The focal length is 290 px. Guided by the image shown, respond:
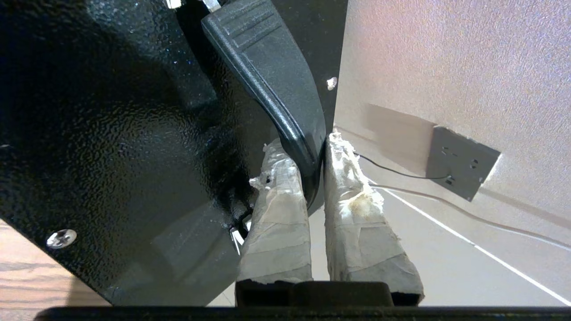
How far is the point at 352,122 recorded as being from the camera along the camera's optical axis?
576 millimetres

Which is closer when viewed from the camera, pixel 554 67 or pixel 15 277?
pixel 554 67

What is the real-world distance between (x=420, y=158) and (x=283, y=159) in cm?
48.5

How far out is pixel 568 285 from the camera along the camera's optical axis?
1.736 ft

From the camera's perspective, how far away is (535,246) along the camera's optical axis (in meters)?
0.50

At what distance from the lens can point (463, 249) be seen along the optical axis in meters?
0.69

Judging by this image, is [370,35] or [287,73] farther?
[370,35]

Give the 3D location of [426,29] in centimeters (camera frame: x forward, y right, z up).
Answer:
(29.6, 14.9, 13.9)

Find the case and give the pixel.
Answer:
(111,133)

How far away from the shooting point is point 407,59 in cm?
34.7

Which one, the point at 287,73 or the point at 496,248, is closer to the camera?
the point at 287,73

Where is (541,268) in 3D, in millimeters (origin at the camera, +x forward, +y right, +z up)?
(547, 499, -206)

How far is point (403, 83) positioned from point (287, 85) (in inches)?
13.28

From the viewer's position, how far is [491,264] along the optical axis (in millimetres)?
641

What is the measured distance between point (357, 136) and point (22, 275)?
632 mm

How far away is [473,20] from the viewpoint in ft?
0.84

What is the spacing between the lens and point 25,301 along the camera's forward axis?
467 mm

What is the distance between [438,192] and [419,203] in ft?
0.37
